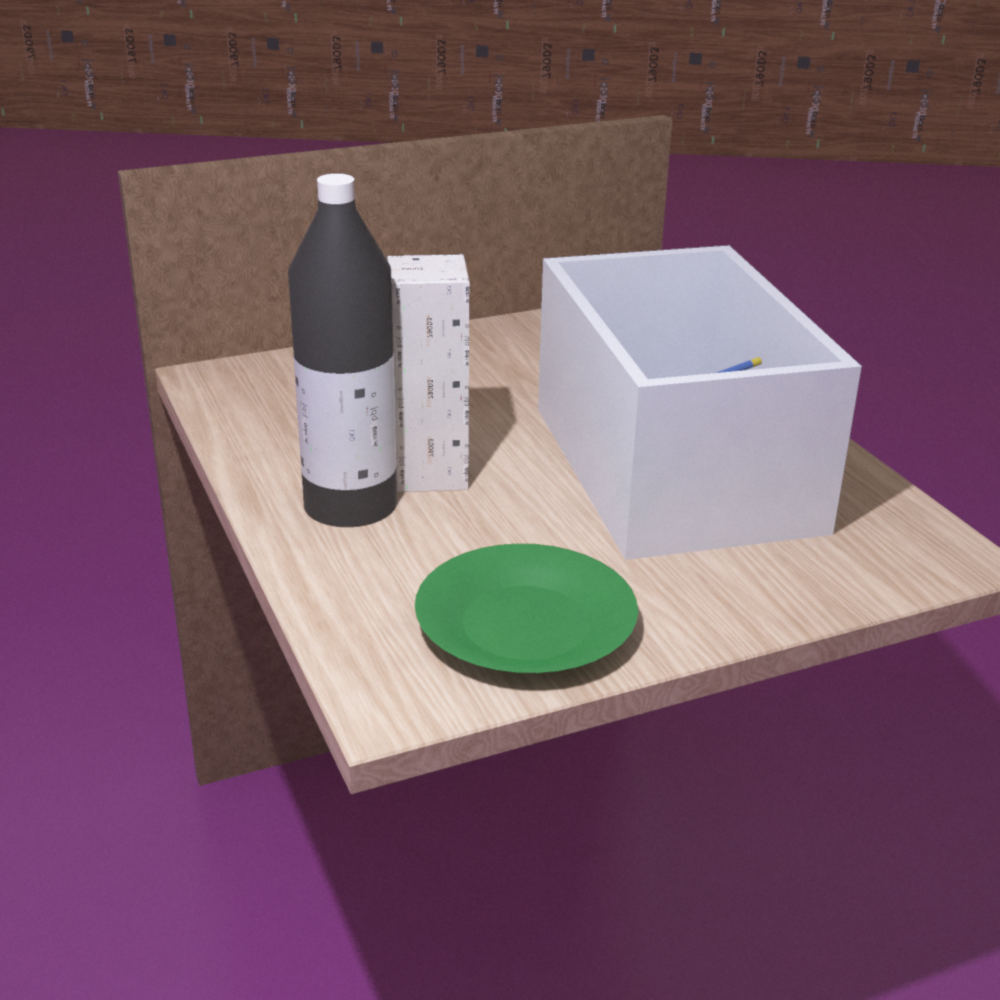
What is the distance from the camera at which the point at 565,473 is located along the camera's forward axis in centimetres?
132.8

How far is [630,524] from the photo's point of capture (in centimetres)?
117.8

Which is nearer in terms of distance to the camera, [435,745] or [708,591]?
[435,745]

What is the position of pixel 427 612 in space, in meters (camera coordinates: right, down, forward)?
(-0.059, 0.091, 1.091)

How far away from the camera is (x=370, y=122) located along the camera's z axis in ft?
14.62

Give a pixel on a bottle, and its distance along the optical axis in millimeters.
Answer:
(343, 364), 1152 millimeters

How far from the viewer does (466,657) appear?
1.04 m

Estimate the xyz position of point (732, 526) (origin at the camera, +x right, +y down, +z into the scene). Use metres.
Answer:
(0.208, 0.024, 1.206)

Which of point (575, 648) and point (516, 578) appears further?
point (516, 578)

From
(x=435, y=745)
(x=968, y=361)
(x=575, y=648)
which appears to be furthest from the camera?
(x=968, y=361)

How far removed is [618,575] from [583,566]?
1.36 inches

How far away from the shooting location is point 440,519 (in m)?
1.25

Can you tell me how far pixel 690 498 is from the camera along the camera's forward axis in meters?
1.18

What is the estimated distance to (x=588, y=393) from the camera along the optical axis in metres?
1.25

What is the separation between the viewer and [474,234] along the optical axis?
1.60 m

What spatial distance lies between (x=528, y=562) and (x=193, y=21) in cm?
368.6

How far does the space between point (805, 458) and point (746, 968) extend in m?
0.71

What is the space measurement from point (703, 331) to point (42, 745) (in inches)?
43.65
